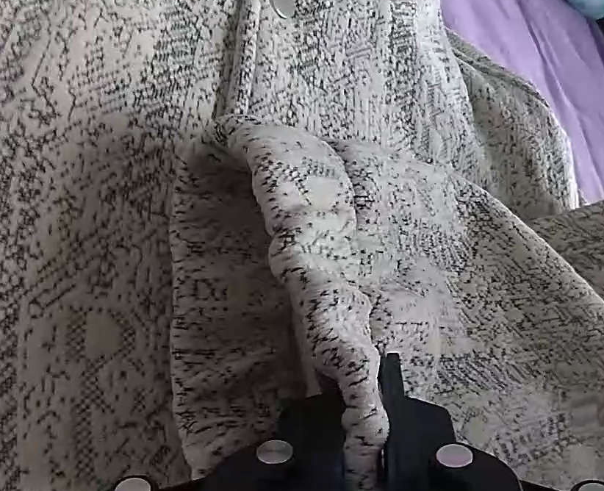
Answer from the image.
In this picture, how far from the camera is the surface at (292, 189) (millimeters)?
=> 102
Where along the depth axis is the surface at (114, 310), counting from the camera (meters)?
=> 0.104
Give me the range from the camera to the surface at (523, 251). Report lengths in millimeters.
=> 153
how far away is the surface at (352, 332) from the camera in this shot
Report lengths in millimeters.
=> 93
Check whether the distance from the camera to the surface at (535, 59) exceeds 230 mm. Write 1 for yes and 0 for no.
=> 1
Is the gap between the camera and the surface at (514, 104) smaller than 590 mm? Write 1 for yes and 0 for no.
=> 1
